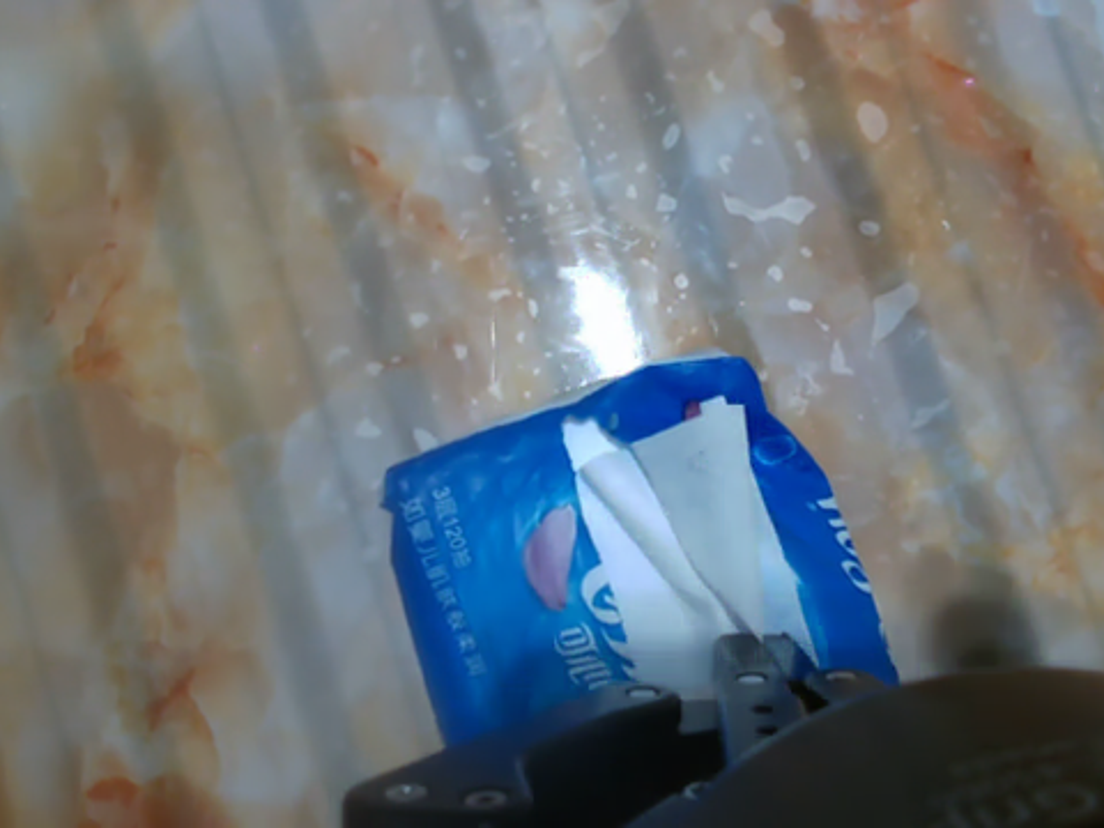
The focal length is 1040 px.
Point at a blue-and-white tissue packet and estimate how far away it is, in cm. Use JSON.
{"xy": [619, 530], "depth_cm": 21.5}
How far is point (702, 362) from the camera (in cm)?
24.0
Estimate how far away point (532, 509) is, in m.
0.225
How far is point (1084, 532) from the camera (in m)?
0.284
